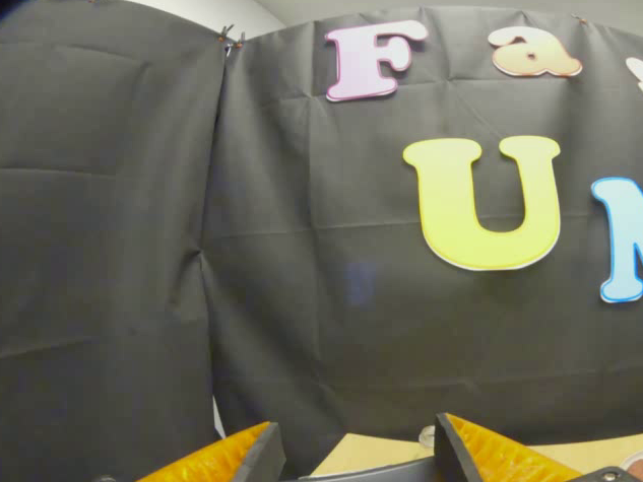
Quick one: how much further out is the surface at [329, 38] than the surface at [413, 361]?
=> 25.4 centimetres
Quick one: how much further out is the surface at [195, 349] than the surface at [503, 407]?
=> 25.0 centimetres
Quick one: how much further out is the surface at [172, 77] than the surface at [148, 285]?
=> 11.1 centimetres
